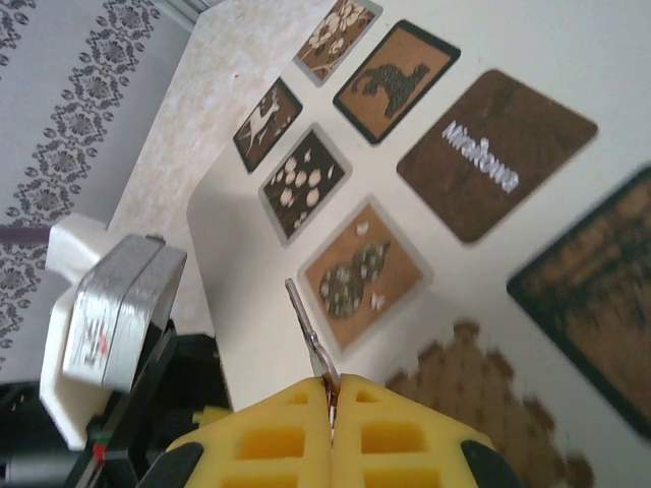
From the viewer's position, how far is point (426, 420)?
70 millimetres

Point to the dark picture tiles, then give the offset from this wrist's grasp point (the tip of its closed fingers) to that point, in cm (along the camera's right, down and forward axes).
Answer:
(371, 260), offset (1.3, -3.2, 2.6)

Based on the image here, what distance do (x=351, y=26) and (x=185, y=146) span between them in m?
0.34

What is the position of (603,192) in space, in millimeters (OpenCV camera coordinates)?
(59, -12, 84)

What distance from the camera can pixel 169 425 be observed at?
161 mm

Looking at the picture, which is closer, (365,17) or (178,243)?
(365,17)

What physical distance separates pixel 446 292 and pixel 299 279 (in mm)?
56

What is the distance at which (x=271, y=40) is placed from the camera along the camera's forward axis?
0.40 meters

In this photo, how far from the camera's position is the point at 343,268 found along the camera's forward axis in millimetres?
126

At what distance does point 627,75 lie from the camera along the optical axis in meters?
0.09

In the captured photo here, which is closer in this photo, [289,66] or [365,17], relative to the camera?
[365,17]

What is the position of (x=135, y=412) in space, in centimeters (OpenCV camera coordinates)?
(-7.4, 6.4, 15.5)

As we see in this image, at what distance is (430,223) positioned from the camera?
11.0cm

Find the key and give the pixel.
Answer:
(308, 327)

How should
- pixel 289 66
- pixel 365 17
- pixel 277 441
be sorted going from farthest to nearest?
pixel 289 66
pixel 365 17
pixel 277 441

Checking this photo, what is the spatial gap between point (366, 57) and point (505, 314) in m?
0.11

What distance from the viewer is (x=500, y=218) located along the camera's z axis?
0.10 meters

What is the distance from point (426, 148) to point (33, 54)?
626 mm

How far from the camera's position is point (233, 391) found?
0.15 m
